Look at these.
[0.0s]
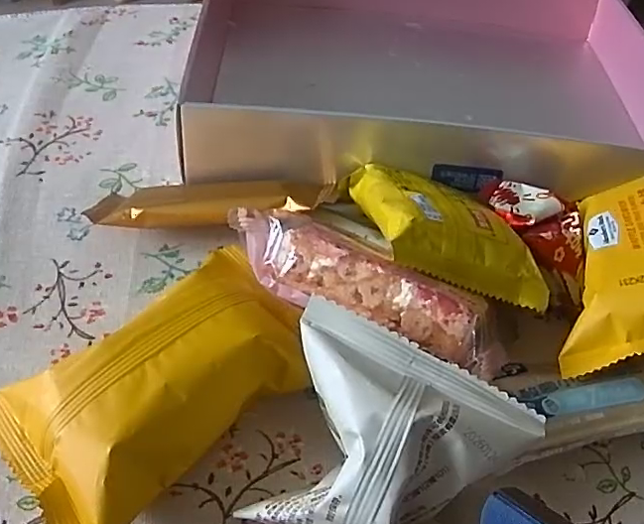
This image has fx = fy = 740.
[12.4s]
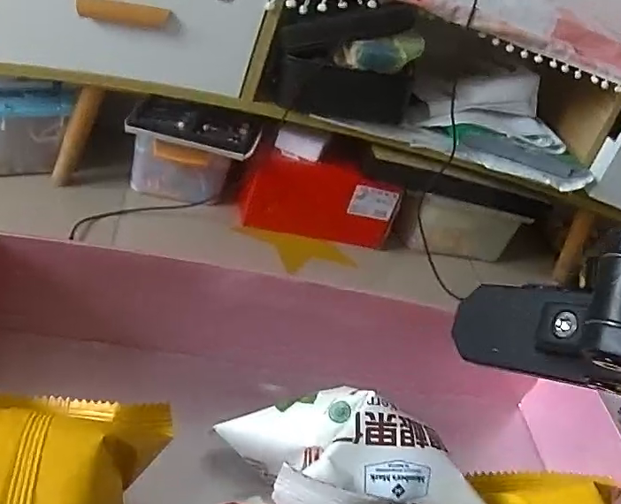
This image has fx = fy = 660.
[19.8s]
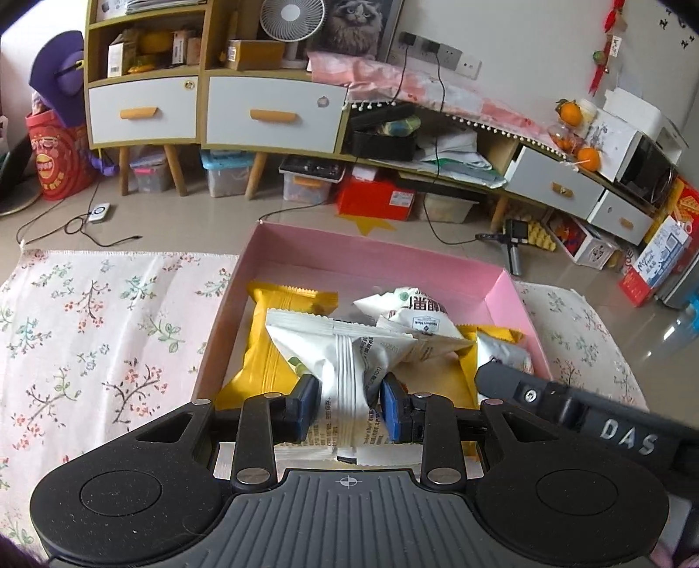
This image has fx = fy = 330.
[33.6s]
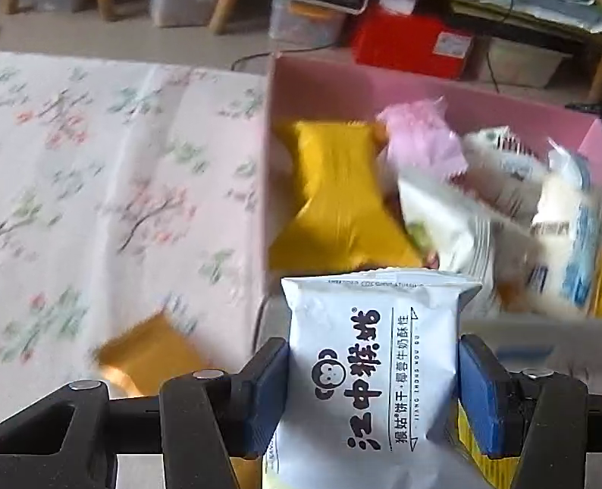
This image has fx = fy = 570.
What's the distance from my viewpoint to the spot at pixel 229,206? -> It's roughly 31.6 cm from the lens.
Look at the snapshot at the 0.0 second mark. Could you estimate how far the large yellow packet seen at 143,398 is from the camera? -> 21.1 cm from the camera.
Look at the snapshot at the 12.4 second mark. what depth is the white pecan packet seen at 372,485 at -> Looks like 17.7 cm.
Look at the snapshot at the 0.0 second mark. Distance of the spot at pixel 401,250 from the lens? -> 24.3 cm or so.
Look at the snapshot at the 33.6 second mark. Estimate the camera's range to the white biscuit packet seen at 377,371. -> 13.4 cm from the camera.
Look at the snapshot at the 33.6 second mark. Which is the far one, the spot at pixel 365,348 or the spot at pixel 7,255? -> It would be the spot at pixel 7,255.
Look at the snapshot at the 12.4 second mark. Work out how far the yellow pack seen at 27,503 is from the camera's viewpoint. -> Depth: 13.6 cm.
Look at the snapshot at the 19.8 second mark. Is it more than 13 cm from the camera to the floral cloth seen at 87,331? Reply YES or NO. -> YES
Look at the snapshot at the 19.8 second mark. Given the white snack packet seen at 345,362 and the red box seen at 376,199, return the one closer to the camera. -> Pretty sure it's the white snack packet.
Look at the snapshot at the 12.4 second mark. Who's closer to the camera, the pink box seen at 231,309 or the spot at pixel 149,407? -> Looks like the spot at pixel 149,407.
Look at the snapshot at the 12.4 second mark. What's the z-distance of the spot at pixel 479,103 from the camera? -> That's 96.9 cm.
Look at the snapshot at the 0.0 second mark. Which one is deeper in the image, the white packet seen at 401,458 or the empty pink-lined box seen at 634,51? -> The empty pink-lined box, by depth.
